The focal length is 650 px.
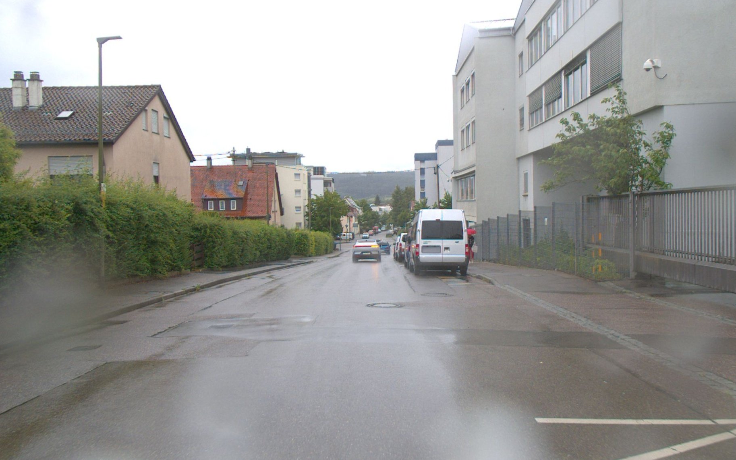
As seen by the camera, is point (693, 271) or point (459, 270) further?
point (459, 270)

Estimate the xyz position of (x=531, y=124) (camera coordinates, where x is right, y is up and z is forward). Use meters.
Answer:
(10.02, 6.18, 39.72)

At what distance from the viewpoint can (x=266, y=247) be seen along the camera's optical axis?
129 feet

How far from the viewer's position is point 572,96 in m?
30.0

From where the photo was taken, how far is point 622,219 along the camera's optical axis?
18.8 metres

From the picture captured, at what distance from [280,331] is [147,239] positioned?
37.6 feet

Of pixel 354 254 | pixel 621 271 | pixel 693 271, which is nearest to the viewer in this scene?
pixel 693 271

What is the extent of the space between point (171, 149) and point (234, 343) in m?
28.8

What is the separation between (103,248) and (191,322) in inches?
241

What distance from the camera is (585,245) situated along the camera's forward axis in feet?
59.5

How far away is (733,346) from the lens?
27.2ft

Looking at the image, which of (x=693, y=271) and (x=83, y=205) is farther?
(x=83, y=205)

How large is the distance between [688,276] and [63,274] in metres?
14.1

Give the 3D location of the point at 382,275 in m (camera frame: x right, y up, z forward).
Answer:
(0.53, -1.56, 23.37)

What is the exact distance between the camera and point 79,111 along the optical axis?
30915 mm

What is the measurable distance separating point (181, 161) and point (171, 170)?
2019 millimetres

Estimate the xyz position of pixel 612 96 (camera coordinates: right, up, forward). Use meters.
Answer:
(9.26, 4.81, 24.54)

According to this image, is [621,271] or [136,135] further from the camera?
[136,135]

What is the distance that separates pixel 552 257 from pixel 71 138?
20.2 m

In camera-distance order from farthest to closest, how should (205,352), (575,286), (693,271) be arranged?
(575,286) → (693,271) → (205,352)

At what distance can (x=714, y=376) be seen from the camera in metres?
6.60

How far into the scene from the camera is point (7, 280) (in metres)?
12.6

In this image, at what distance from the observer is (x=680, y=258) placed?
14.9 m
